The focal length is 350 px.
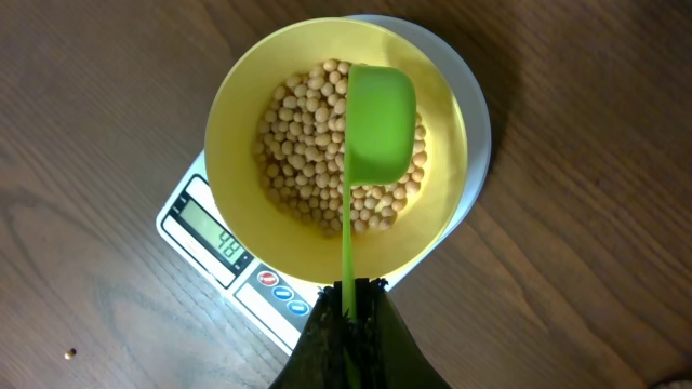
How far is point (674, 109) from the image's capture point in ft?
0.67

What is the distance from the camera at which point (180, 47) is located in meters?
0.24

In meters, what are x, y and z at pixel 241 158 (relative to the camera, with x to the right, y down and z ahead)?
(-0.054, -0.018, 0.186)

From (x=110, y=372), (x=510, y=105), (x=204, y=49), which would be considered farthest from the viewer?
(x=110, y=372)

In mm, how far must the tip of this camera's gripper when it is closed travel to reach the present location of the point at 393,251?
82

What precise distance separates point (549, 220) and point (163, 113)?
0.904 ft

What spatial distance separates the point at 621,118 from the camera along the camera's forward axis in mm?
209

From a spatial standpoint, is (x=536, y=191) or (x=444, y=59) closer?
(x=444, y=59)

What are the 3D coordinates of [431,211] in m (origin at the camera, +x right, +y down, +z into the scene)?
(0.043, 0.009, 0.168)

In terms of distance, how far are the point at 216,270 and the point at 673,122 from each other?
303 millimetres

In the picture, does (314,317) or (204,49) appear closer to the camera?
(314,317)

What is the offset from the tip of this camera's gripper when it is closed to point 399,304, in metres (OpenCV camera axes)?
(0.040, 0.044, 0.154)

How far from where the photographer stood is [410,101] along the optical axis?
116 millimetres

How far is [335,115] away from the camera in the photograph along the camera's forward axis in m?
0.18

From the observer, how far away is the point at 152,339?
0.941ft

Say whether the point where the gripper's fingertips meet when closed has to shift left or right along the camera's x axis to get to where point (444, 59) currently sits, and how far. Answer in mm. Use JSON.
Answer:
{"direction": "right", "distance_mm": 54}

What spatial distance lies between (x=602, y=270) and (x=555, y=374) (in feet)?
0.26

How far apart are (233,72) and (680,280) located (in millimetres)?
289

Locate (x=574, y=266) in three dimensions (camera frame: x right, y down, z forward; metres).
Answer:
(0.151, 0.048, 0.226)

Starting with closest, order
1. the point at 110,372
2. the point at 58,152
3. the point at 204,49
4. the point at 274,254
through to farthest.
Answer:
the point at 274,254 → the point at 204,49 → the point at 58,152 → the point at 110,372

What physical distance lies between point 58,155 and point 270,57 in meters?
0.22

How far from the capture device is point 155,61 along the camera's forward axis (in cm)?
24.8

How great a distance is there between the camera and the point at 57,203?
28.0 centimetres

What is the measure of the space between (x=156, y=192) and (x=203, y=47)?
0.372ft

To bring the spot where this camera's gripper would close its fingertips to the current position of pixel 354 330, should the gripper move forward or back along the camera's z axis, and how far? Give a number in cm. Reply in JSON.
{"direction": "back", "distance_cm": 1.9}

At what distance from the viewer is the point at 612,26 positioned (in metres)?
0.20

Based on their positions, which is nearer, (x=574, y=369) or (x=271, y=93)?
(x=271, y=93)
